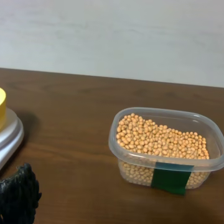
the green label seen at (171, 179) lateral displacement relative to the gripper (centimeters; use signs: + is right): +5.2
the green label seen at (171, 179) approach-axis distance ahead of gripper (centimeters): 13.4
